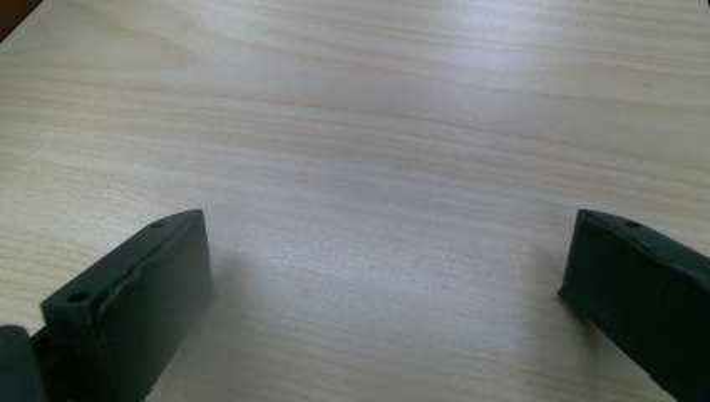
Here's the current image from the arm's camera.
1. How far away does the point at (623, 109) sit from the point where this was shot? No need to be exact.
It's 5 in away.
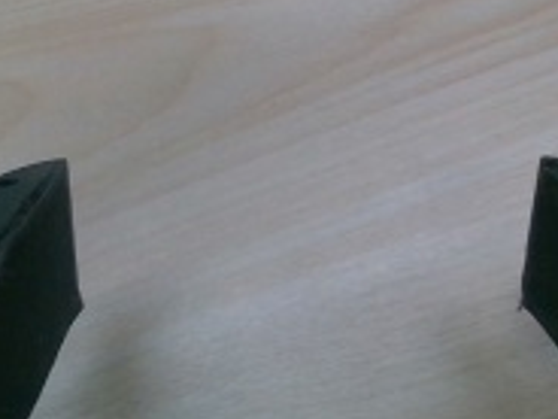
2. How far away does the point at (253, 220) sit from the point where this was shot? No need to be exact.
It's 5 in away.
